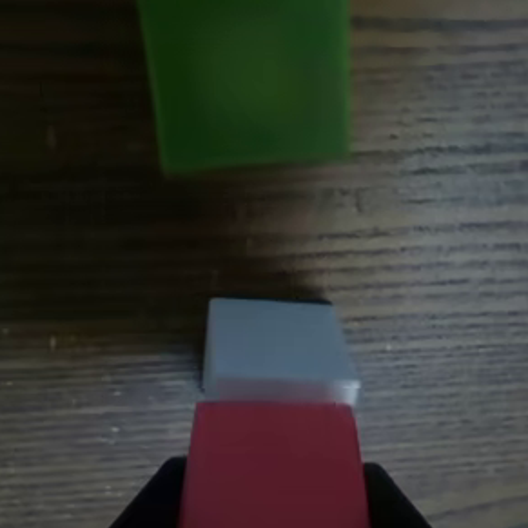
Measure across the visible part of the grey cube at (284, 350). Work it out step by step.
Real size ≈ 2.6 cm
Opposite edges: (205, 347), (348, 354)
Size in the image = √((348 - 205)² + (354 - 347)²) = 143 px
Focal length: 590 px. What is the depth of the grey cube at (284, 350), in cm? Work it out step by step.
Distance from the camera = focal length · real size / size in the image = 590 · 2.6 / 143 = 10.7 cm
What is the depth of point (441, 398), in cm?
13.9
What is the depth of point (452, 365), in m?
0.13
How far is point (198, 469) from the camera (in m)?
0.08
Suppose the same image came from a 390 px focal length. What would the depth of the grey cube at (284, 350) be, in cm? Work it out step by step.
Distance from the camera = focal length · real size / size in the image = 390 · 2.6 / 143 = 7.1 cm
